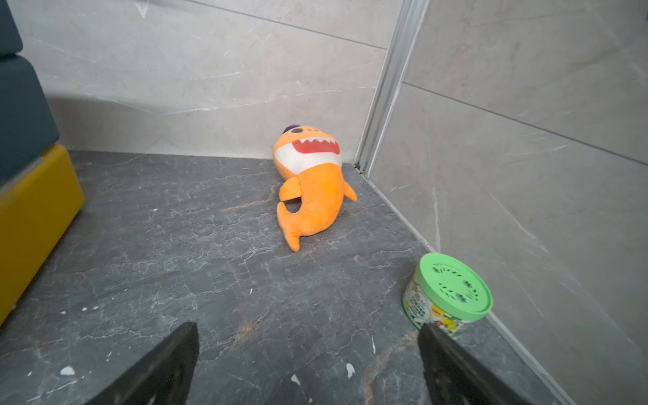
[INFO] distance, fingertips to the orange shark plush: 24 cm
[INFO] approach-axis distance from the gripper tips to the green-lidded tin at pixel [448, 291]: 10 cm
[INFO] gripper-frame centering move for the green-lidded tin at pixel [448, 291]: 13 cm right / 8 cm down
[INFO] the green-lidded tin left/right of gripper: Right
